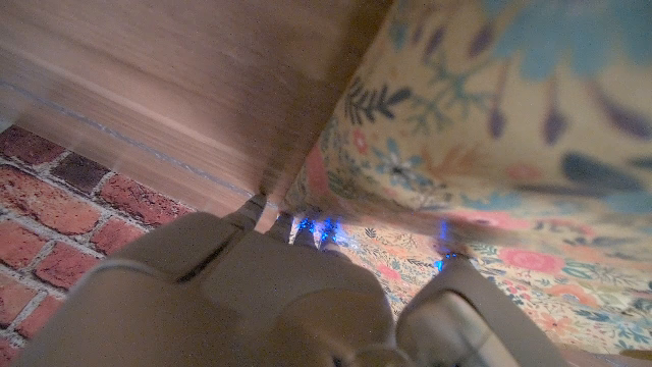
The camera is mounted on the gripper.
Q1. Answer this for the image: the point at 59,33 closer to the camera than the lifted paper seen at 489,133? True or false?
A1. False

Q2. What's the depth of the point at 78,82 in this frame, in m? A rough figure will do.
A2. 0.11 m

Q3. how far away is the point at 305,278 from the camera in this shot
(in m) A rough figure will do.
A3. 0.06 m

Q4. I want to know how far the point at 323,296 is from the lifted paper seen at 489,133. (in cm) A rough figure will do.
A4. 5 cm

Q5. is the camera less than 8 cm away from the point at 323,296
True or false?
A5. True

